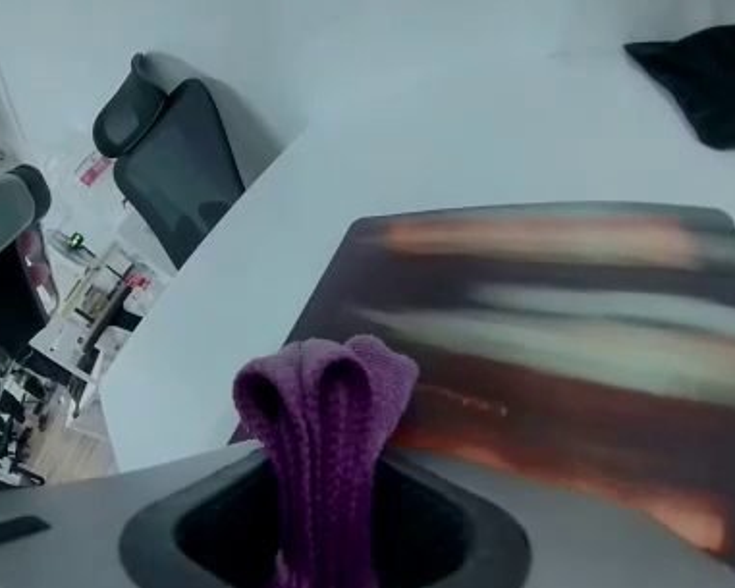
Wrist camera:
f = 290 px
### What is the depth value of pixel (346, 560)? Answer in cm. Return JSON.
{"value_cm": 7.6}

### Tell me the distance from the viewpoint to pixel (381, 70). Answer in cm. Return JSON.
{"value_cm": 40.3}

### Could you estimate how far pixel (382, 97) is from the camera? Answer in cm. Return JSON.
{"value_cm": 43.6}

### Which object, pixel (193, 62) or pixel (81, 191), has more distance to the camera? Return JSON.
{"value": "pixel (81, 191)"}

